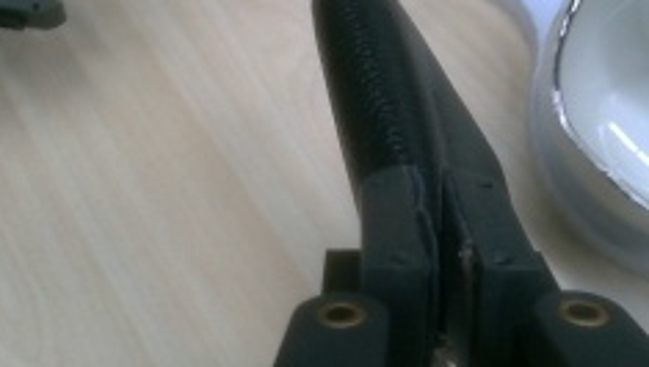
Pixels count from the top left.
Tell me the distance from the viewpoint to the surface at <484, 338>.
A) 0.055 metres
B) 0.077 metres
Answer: B
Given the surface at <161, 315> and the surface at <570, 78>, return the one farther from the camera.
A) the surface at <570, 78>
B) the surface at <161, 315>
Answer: B
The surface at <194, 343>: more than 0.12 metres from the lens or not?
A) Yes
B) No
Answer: A
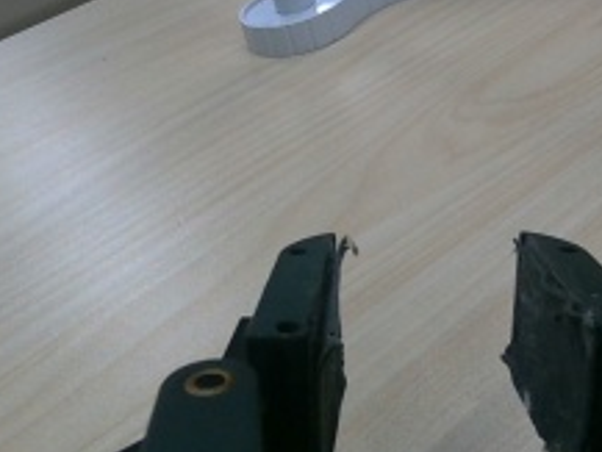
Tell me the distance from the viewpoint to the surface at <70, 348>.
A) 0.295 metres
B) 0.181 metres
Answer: B
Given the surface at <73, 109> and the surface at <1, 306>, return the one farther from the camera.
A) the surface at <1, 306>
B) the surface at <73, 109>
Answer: B
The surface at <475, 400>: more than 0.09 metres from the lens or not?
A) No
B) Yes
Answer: B
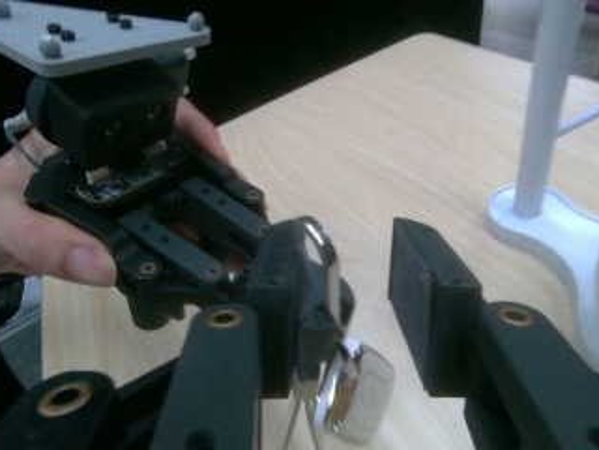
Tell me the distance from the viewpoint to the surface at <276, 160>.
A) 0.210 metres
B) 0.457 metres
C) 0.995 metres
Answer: B
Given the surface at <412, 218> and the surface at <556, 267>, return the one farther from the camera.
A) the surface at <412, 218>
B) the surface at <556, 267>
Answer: A
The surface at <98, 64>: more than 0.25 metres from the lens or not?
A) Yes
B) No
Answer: B
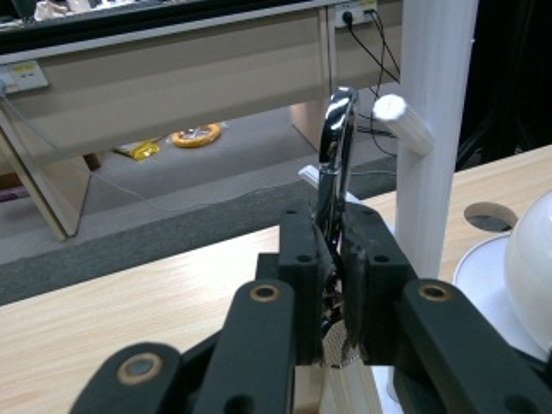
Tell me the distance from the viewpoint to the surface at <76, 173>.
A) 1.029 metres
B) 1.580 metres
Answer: B
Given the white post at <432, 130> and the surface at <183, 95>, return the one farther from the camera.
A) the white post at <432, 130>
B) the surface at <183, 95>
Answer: B
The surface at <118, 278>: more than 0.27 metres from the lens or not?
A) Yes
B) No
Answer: A
